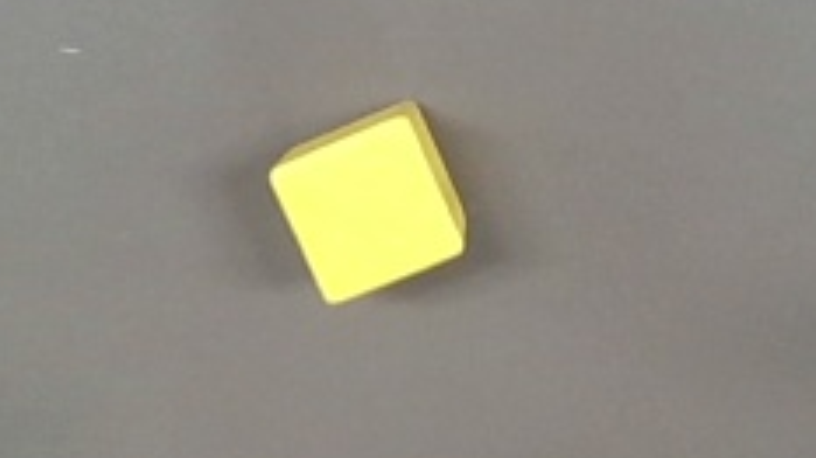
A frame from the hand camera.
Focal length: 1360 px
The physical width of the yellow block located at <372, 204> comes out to 2.0 inches.
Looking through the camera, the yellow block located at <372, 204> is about 17.2 inches away.
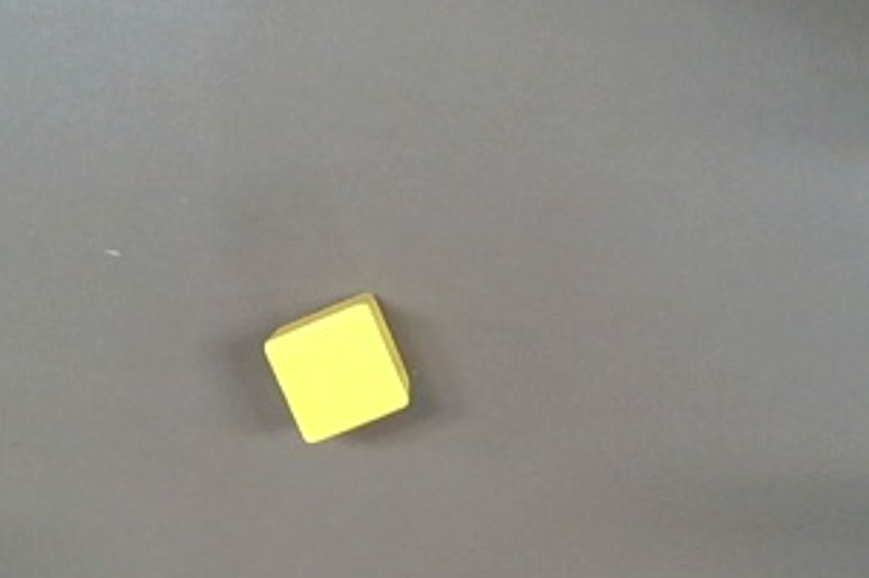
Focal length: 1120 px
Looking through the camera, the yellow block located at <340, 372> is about 19.0 inches away.
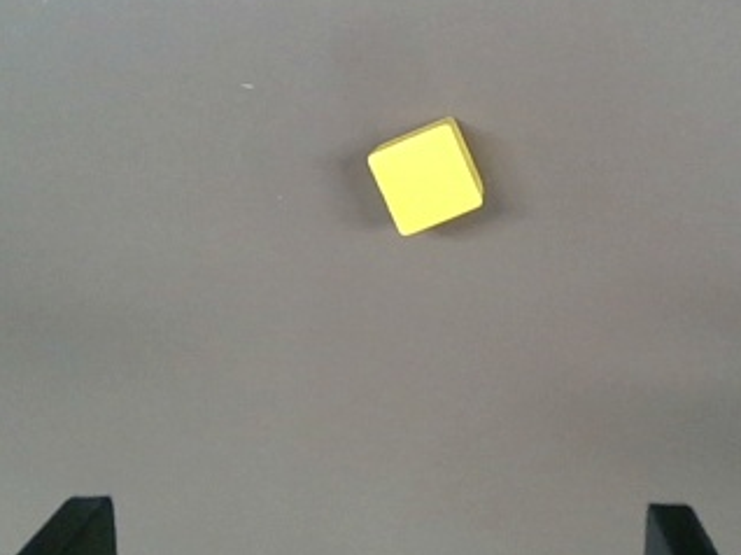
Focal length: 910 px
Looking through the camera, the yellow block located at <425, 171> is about 19.4 inches away.
